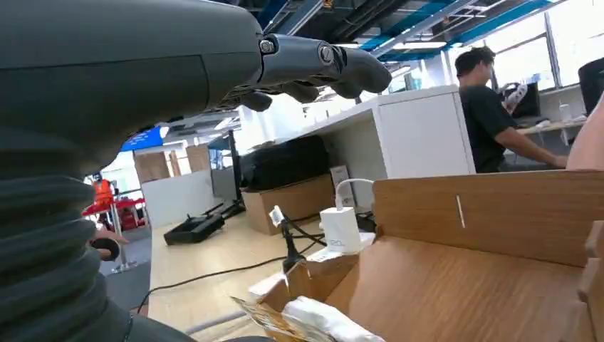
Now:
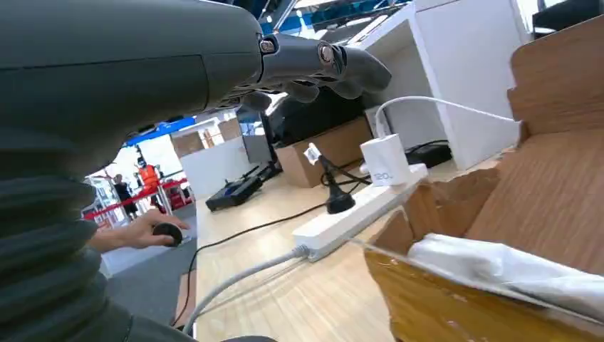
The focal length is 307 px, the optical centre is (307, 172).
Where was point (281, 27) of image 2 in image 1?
hidden
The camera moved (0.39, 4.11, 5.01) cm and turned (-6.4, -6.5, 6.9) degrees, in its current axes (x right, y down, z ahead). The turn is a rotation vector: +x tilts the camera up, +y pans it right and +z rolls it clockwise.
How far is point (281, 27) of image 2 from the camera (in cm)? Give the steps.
Same point in image 1: hidden, so can't triangulate
Depth by eye ≈ 415.1 cm
